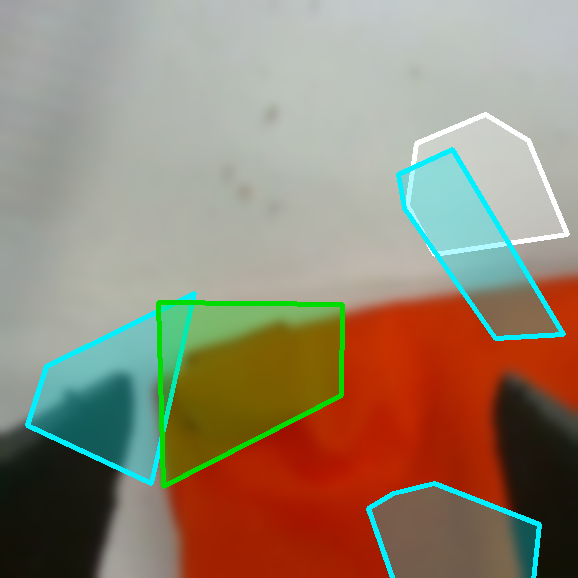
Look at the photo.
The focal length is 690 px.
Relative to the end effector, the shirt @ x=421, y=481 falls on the right.
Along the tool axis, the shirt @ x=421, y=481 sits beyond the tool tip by two inches.
